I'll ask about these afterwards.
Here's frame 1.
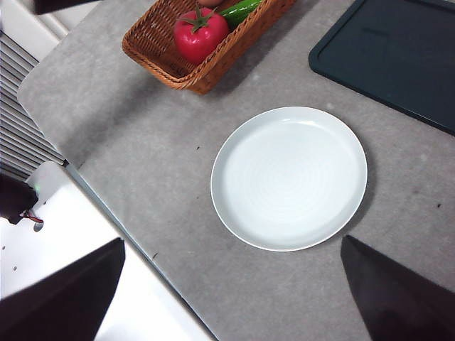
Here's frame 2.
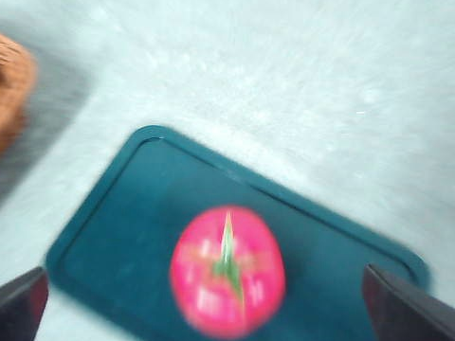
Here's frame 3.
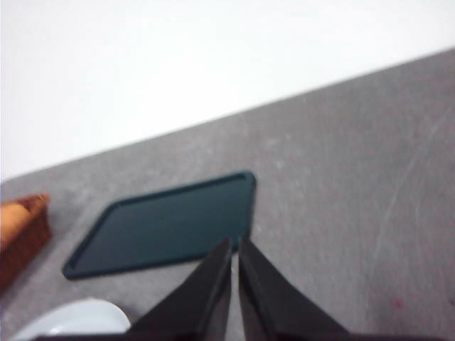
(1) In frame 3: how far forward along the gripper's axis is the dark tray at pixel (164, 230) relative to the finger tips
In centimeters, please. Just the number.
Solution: 27.5
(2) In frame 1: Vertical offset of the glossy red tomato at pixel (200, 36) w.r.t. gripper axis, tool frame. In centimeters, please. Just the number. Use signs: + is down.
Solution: -8.3
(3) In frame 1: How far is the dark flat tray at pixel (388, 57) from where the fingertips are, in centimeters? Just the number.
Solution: 38.7
